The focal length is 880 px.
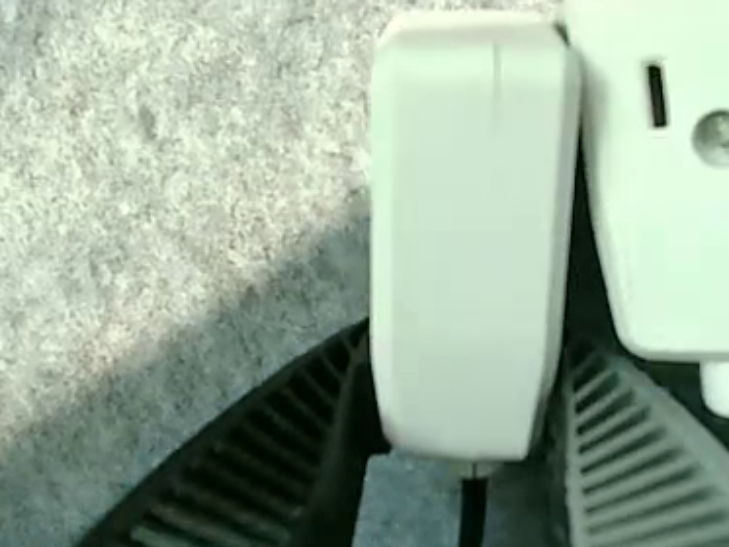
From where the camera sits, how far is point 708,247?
92 millimetres

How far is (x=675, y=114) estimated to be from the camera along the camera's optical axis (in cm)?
9.0

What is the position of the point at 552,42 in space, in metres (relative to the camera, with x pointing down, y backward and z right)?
(-0.025, -0.091, 0.020)

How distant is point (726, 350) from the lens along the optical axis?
0.094m

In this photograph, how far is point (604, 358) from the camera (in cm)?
10.9

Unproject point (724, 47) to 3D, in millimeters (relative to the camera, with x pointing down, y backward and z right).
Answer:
(-23, -86, 37)

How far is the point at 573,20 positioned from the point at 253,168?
6.5cm

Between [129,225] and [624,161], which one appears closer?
[624,161]

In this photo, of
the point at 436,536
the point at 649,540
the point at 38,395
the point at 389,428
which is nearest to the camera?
the point at 649,540

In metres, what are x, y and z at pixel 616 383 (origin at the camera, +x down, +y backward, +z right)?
(0.013, -0.106, 0.031)

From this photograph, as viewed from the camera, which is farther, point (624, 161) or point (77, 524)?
point (77, 524)

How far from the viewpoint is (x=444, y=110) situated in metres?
0.095

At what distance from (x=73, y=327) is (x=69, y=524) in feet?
0.149

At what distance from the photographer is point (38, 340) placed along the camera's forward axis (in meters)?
0.182

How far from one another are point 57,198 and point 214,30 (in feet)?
0.163

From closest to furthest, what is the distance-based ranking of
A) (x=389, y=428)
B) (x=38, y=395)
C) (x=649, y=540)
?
(x=649, y=540) < (x=389, y=428) < (x=38, y=395)

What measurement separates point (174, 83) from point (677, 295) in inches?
3.48

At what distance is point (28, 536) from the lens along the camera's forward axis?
202mm

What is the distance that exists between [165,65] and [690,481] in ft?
0.334

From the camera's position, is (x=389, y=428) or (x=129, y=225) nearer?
(x=389, y=428)

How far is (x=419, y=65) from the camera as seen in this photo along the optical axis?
9.4 centimetres

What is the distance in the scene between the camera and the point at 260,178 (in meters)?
0.142
